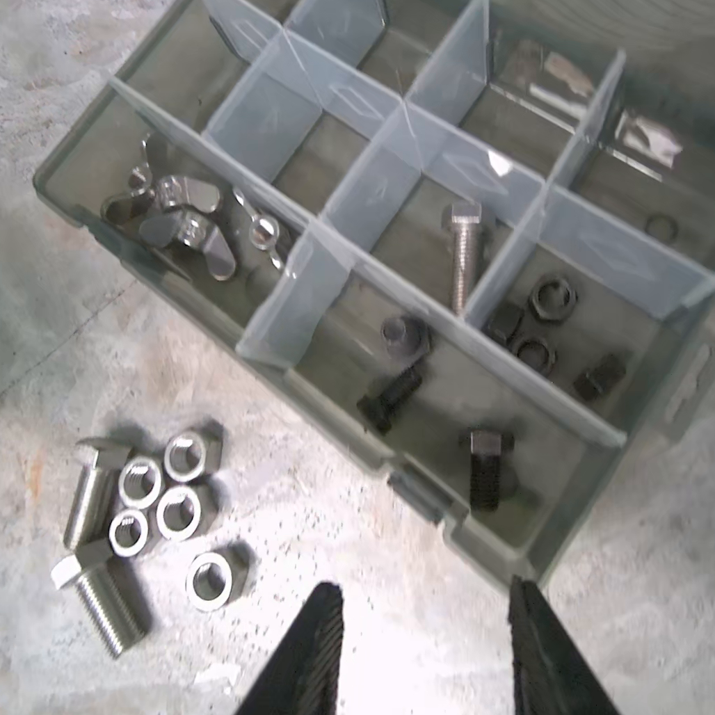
Which of the black screw near <377, 407> or the black nut near <553, 298> leaves more empty space between itself and the top of the image?

the black screw

In the picture, is moving to the silver nut near <140, 477> from the centre a move away from or towards the left edge?

towards

Which way do you tap the silver screw near <80, 569>, left or right in this view, to open the gap between it and the black screw near <377, 407>?

left

Slicing the image top to bottom at a point between the silver nut near <140, 477> and the black nut near <553, 298>, would the silver nut near <140, 477> be in the right or left half?

left

If the silver screw near <80, 569> stays put and the black nut near <553, 298> is nudged so they separate, which way is the black nut near <553, 298> nudged, left or right, as the camera sees it?

right

Suppose the picture is drawn on a screen starting at its top row. Which shows up first, the black nut near <553, 298> or the black screw near <377, 407>?

the black nut

